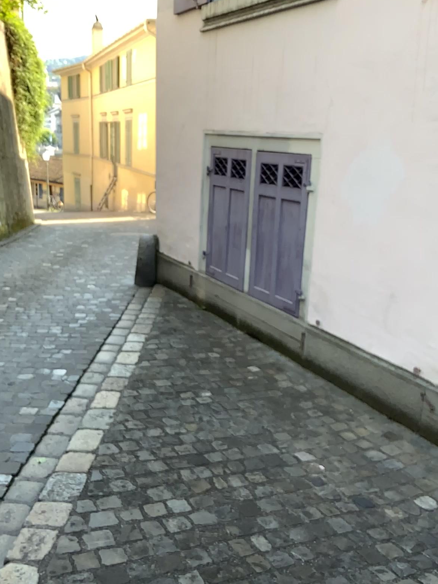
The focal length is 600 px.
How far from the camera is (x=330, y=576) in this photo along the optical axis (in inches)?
84.6

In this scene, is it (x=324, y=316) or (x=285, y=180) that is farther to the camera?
(x=285, y=180)

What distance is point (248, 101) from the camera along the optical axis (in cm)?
470

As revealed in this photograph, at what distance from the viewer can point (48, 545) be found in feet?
6.88

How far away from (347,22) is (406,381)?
7.02 feet

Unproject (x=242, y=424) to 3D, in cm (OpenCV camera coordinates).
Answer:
(13, 72, 329)

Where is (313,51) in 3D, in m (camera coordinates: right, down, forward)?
(0.61, -1.55, 3.96)

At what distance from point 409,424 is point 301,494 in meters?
1.02

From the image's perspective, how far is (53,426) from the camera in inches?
121

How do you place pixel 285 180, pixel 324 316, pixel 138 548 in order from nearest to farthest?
pixel 138 548, pixel 324 316, pixel 285 180

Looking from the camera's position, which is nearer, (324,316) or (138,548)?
(138,548)

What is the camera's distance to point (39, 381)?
3658mm

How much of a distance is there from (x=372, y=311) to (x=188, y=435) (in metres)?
1.40

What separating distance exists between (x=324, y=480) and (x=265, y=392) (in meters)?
1.02

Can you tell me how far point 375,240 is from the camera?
3.60 meters

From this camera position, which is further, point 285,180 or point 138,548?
point 285,180

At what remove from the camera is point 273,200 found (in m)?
4.56

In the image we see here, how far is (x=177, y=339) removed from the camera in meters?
4.62

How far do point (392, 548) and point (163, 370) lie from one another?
195 centimetres

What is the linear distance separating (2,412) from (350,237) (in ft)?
7.51

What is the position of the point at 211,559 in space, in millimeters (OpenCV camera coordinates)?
(-26, 961, 2150)

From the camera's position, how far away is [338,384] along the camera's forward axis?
391 centimetres

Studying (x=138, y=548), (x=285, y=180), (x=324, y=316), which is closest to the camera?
(x=138, y=548)
